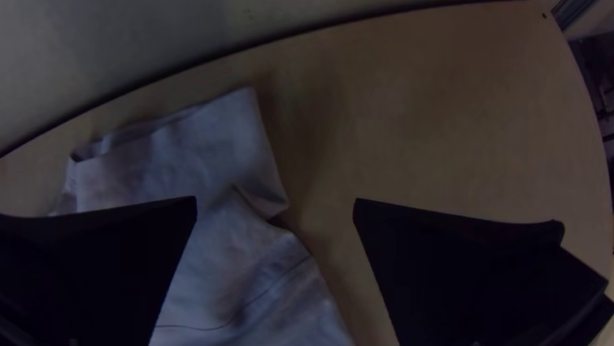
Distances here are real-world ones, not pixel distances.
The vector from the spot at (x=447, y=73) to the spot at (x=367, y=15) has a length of 74 millimetres.
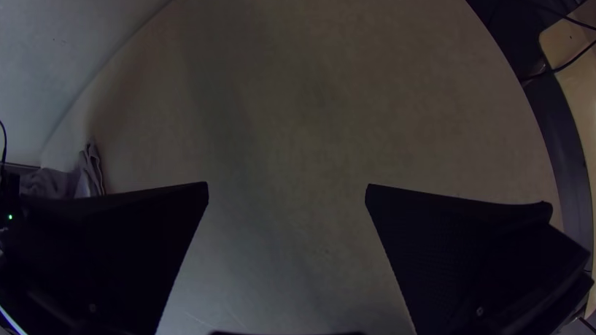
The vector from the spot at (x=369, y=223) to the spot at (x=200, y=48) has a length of 324 millimetres.
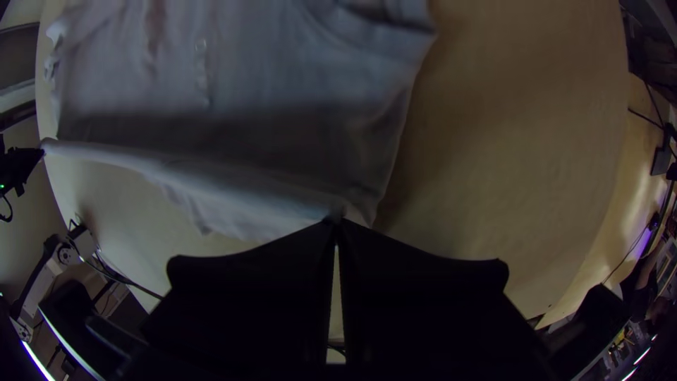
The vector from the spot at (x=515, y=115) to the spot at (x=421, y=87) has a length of 82 millimetres.
